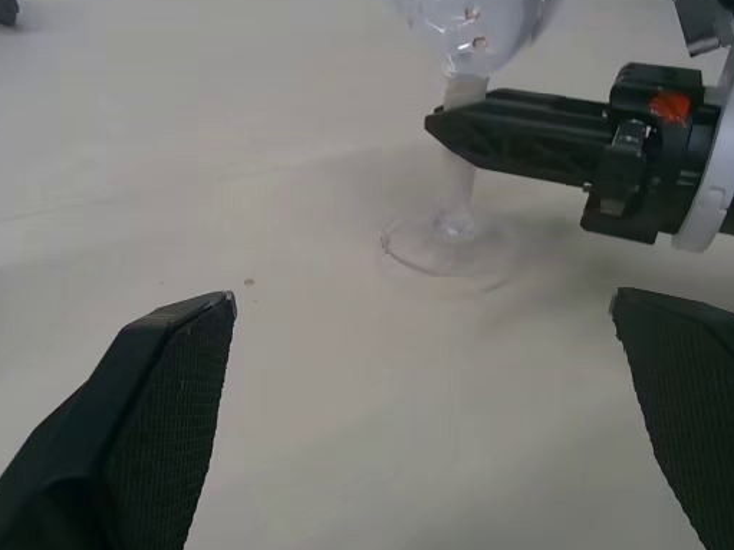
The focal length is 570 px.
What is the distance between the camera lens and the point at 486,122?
8.91 inches

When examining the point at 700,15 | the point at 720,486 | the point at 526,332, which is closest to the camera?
the point at 720,486

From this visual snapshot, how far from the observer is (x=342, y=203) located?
1.019 feet

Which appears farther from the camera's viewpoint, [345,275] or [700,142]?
[345,275]

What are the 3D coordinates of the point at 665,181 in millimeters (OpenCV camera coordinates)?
(110, -34, 204)

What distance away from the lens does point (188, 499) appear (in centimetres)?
8.1

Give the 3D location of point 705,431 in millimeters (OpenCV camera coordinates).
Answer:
(46, 21, 75)

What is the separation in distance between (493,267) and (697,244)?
9.5 centimetres

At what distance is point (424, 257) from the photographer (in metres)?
0.284

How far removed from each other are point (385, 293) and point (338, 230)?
5.0 cm

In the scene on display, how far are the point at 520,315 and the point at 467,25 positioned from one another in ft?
0.421

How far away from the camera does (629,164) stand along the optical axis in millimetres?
200

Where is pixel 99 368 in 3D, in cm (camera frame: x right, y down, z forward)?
(-3.3, 1.2, 7.1)

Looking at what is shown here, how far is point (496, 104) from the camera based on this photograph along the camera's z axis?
9.09 inches

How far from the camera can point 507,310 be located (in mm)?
262

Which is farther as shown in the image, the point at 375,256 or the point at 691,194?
the point at 375,256

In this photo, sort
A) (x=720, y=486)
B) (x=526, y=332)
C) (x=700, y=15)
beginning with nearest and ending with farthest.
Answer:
(x=720, y=486), (x=700, y=15), (x=526, y=332)

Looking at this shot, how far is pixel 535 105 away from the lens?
23.0 cm

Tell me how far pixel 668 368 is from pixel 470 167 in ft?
0.633

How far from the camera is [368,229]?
297 mm

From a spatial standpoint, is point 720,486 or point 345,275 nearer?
point 720,486

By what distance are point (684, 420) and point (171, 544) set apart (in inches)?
2.85

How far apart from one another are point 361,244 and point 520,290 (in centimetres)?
8.2
